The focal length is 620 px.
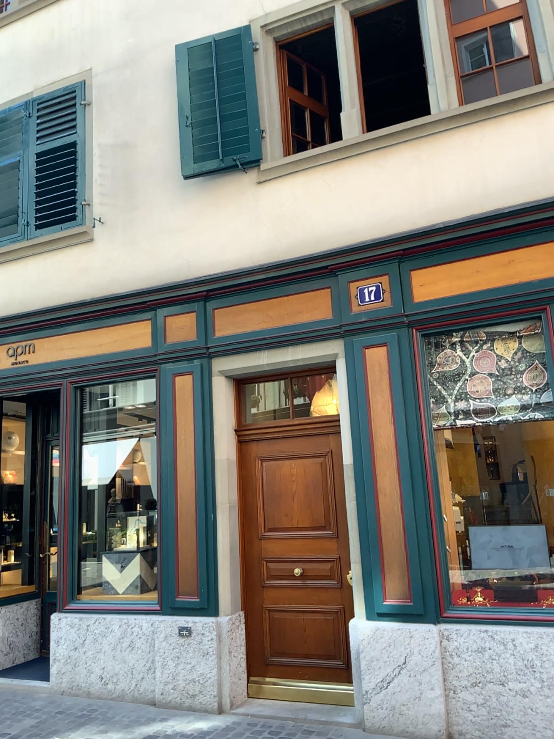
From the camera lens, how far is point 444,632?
417cm

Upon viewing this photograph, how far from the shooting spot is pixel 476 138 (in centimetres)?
464

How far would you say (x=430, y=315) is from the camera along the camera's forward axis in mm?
4598

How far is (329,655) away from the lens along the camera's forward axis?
15.8 ft

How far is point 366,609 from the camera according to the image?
441 centimetres

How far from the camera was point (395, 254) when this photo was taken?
15.5ft

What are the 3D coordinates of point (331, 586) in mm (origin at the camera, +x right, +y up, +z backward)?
(426, -1733, -4891)

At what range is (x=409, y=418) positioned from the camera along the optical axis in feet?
14.9

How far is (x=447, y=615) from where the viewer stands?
13.8 ft

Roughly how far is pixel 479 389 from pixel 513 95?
219 centimetres

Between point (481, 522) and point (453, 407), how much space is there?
91 cm

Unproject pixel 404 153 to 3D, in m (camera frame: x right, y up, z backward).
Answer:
(0.99, 1.69, -4.86)

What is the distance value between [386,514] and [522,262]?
203 centimetres

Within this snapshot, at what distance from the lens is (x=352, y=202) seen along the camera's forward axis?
196 inches

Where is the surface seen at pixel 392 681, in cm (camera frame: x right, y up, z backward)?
(78, -215, -423)

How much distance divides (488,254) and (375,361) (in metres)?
1.12
